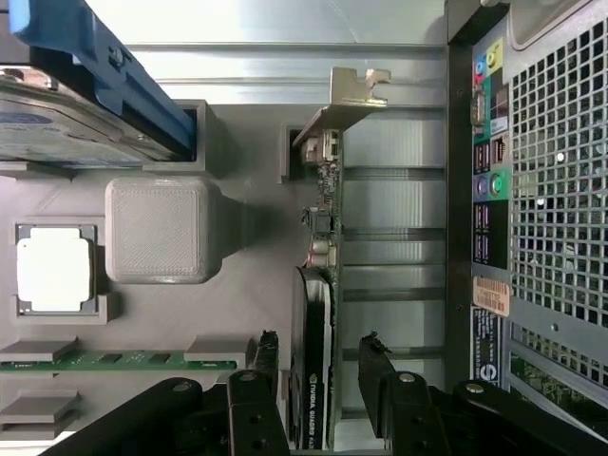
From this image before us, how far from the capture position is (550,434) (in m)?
0.078

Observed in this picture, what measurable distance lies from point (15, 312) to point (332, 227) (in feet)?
0.654

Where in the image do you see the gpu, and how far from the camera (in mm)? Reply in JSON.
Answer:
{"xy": [318, 304], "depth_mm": 164}

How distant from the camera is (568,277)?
153 mm

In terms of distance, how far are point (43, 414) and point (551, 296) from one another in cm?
27.7

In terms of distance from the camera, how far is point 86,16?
0.091 metres

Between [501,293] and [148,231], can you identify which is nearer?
[148,231]

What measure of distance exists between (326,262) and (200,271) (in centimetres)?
8.1

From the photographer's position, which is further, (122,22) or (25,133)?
(122,22)

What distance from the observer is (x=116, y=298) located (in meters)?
0.236

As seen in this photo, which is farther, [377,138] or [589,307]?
[377,138]

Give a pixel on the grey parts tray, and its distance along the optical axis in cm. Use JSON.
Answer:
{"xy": [247, 313], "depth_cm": 24.2}

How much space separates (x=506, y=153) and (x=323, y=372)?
144mm

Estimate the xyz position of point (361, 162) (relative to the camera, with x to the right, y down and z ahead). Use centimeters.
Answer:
(3.8, -4.5, 24.5)

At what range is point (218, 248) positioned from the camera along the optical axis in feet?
0.349

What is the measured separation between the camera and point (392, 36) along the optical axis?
24.1 cm

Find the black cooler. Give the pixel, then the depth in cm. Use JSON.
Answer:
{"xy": [313, 389], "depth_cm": 16.6}

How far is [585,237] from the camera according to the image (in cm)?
14.2

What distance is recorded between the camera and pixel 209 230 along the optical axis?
9.9 cm

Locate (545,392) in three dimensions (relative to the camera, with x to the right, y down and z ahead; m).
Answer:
(0.125, 0.083, 0.190)
